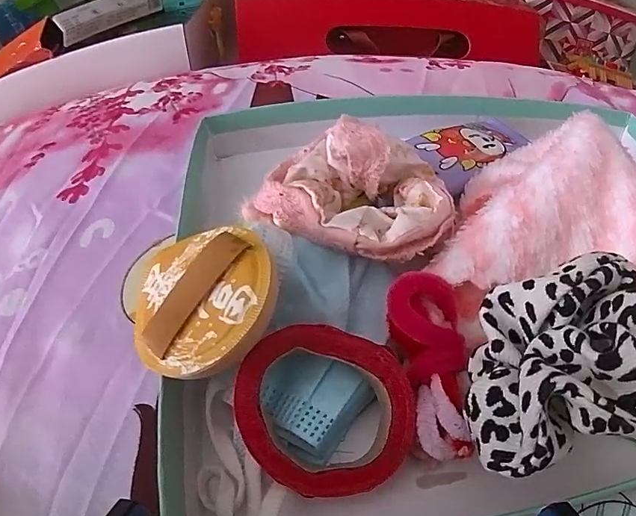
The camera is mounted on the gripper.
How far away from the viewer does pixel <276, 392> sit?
14.5 cm

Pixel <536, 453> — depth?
9.3 cm

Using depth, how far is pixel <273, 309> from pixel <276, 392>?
3.1 cm

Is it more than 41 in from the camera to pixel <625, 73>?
Nope

